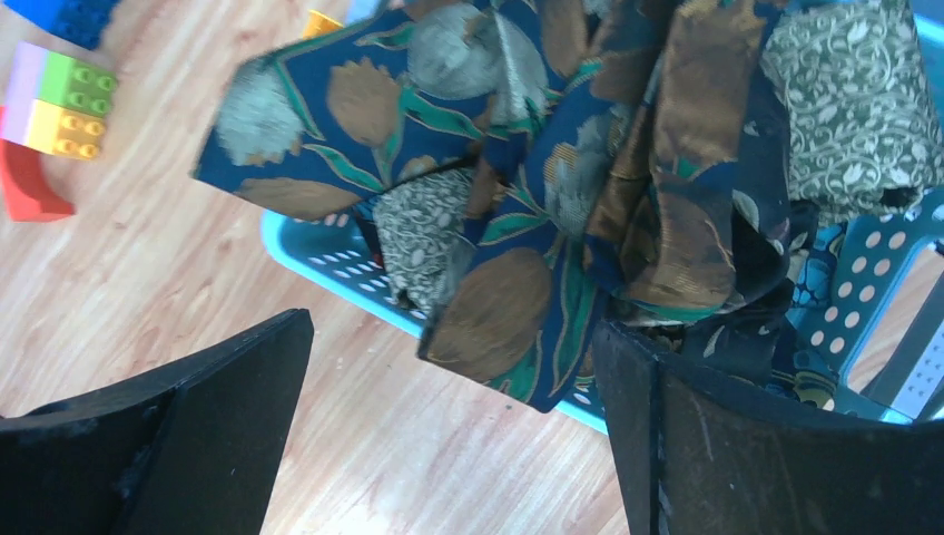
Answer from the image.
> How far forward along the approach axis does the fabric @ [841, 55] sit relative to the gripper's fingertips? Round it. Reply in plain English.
Counting only the direction the gripper points, the fabric @ [841, 55] is ahead of the jaw tips by 10 centimetres.
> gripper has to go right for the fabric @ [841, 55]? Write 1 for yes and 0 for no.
1
